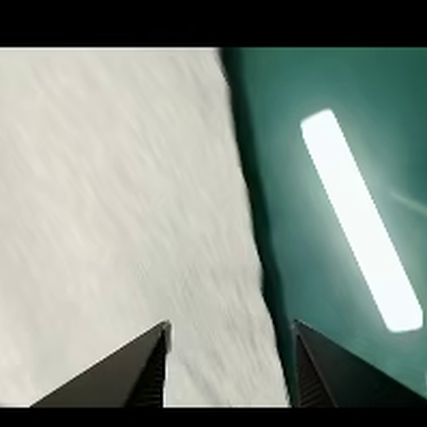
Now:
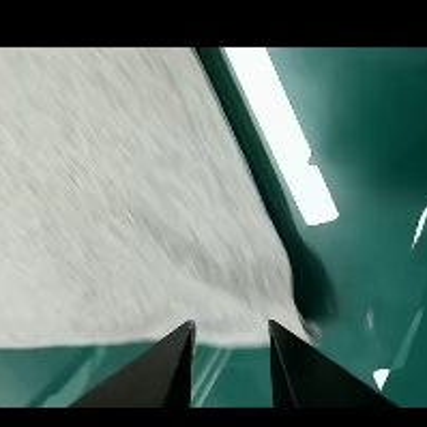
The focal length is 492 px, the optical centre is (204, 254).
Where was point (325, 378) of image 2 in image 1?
on the gripper
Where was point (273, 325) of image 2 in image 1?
on the gripper
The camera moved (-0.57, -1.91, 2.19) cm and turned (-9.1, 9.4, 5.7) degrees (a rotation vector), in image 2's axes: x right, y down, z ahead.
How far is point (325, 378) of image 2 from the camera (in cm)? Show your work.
Match in image 1: it moves with the camera, so can't triangulate
Depth by eye: about 14.0 cm
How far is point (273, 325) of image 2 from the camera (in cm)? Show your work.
Match in image 1: it moves with the camera, so can't triangulate
Depth by eye: about 18.9 cm
